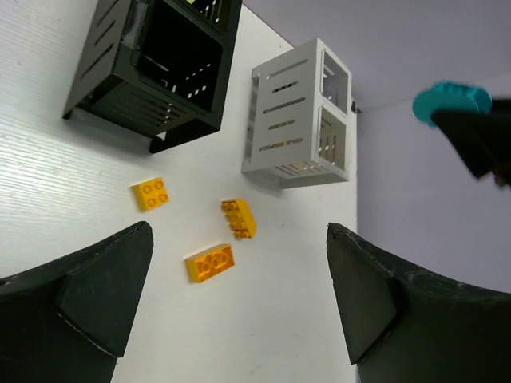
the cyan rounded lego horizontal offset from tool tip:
0.199 meters right
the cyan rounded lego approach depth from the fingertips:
0.190 meters
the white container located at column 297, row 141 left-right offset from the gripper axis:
0.069 meters right
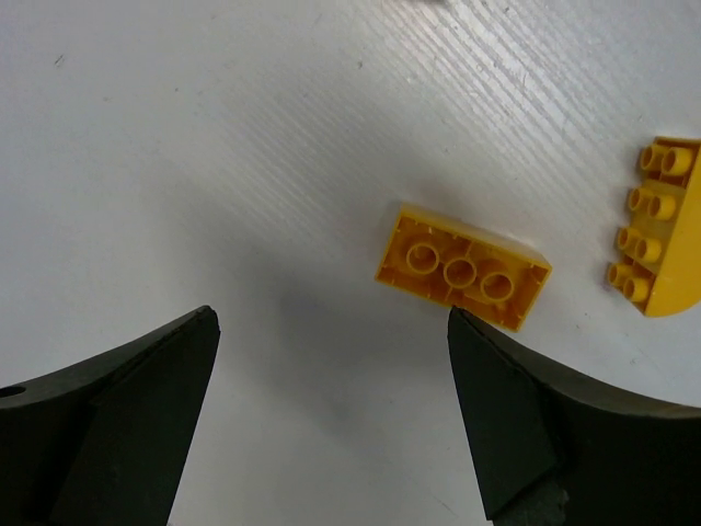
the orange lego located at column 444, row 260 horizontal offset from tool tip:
0.044 meters right
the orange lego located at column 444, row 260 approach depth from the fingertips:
0.034 meters
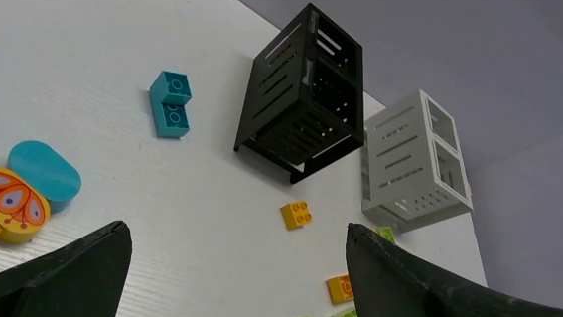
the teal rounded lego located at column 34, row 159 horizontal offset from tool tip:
0.180 meters left
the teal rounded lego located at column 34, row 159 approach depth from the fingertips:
0.144 meters
